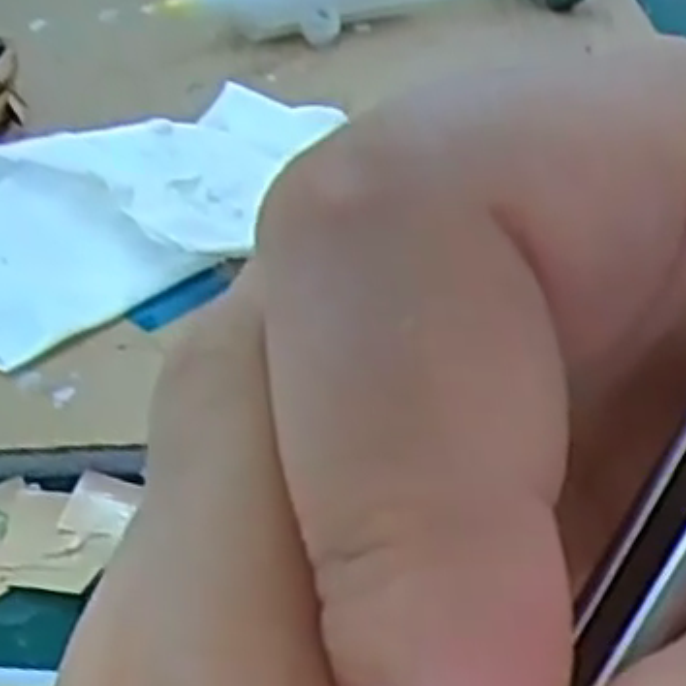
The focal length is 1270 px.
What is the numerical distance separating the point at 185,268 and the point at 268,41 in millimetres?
146

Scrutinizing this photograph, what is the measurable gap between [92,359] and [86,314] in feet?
0.04

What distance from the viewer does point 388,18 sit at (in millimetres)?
406

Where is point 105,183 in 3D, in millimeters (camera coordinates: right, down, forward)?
(-53, -36, 287)

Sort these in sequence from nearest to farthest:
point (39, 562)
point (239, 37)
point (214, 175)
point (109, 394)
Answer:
point (39, 562)
point (109, 394)
point (214, 175)
point (239, 37)

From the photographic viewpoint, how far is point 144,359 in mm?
254

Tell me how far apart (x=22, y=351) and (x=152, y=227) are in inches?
1.71

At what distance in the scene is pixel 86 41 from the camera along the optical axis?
39.0 cm

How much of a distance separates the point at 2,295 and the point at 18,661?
0.09 metres

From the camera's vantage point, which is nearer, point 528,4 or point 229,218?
point 229,218

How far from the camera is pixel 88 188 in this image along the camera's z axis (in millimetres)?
288

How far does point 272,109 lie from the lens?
1.096 feet

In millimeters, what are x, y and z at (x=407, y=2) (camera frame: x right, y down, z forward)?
(21, -110, 408)

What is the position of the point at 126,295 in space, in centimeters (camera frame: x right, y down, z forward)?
(-4.6, -1.0, 27.0)

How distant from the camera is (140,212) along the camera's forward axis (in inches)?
11.05

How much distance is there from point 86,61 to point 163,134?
105mm

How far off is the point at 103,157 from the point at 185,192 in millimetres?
21

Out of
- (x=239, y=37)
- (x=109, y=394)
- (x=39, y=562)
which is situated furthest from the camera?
(x=239, y=37)

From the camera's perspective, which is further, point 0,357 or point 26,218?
point 26,218

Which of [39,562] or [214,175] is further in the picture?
[214,175]

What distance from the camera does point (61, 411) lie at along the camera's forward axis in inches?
9.43

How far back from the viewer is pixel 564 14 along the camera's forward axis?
1.373ft

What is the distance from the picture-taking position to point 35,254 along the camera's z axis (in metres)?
0.28
